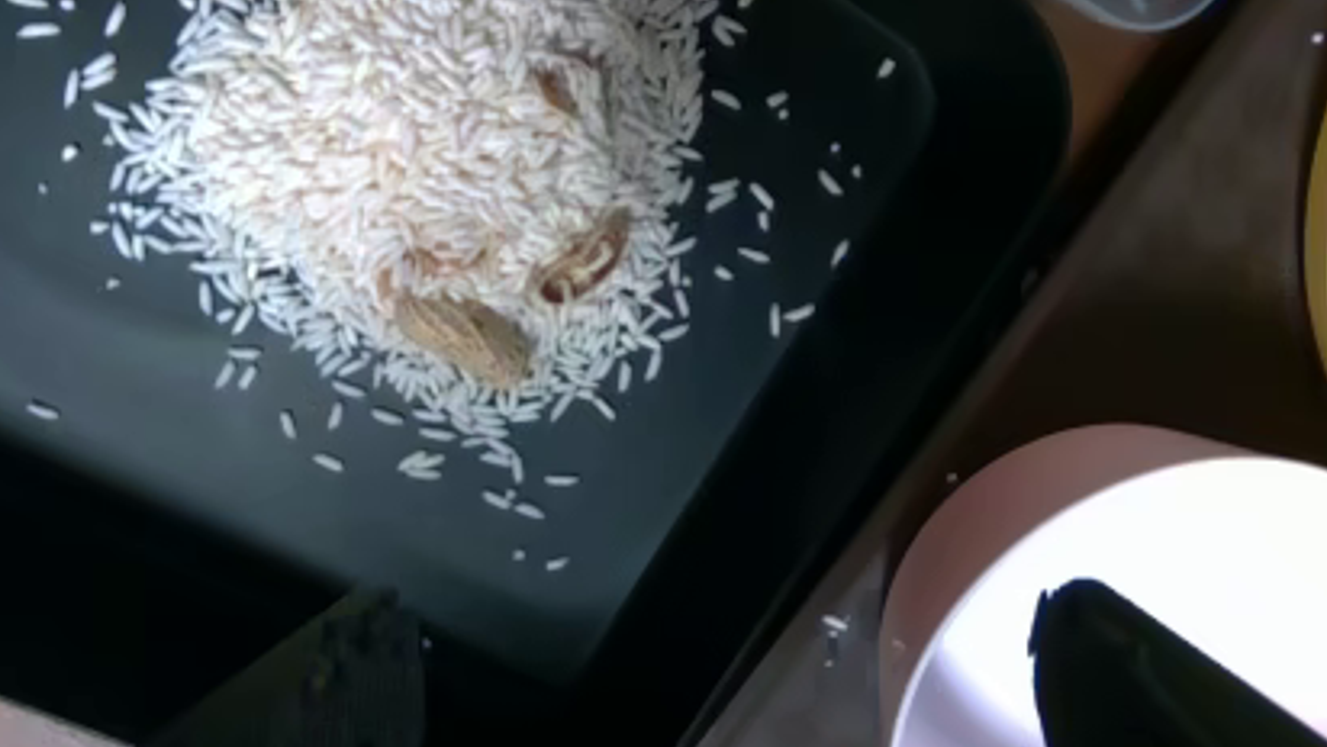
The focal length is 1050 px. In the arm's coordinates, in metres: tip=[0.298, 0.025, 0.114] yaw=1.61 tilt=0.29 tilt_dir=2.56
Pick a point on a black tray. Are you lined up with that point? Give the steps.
Black tray: pixel (78, 558)
Where the gripper would land: (615, 304)
Error right in the image ~ -0.106 m
Error up in the image ~ -0.047 m
Image right, in the arm's axes = (cos(yaw), sin(yaw)) = (cos(1.61), sin(1.61)) = (-0.039, 0.999)
Image up, in the arm's axes = (-sin(yaw), cos(yaw)) = (-0.999, -0.039)
Move = error right * image right + error up * image up = -0.106 * (-0.039, 0.999) + (-0.047) * (-0.999, -0.039) = (0.051, -0.104) m
New position = tip + move = (0.298, 0.025) + (0.051, -0.104) = (0.349, -0.079) m
Length of the move = sqrt(0.051**2 + (-0.104)**2) = 0.116 m
Lined up (within 0.02 m)? 0.116 >= 0.02, so no
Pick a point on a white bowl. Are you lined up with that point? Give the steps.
White bowl: pixel (1251, 545)
Where the gripper would land: (615, 304)
Error right in the image ~ 0.135 m
Error up in the image ~ -0.053 m
Image right, in the arm's axes = (cos(yaw), sin(yaw)) = (cos(1.61), sin(1.61)) = (-0.039, 0.999)
Image up, in the arm's axes = (-sin(yaw), cos(yaw)) = (-0.999, -0.039)
Move = error right * image right + error up * image up = 0.135 * (-0.039, 0.999) + (-0.053) * (-0.999, -0.039) = (0.048, 0.137) m
New position = tip + move = (0.298, 0.025) + (0.048, 0.137) = (0.346, 0.162) m
Length of the move = sqrt(0.048**2 + 0.137**2) = 0.145 m
Lined up (within 0.02 m)? 0.145 >= 0.02, so no
